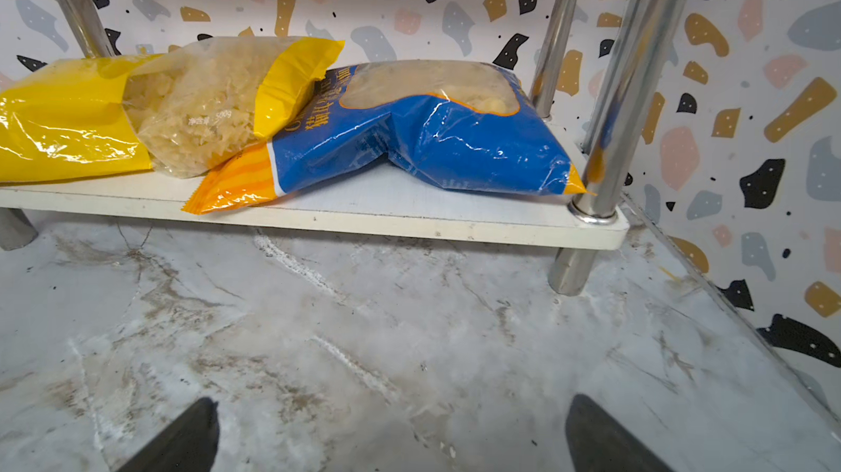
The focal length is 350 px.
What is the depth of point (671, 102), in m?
0.40
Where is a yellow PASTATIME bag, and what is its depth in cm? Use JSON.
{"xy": [48, 131], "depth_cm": 24.1}
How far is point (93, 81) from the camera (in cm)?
24.5
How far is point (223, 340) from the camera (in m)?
0.23
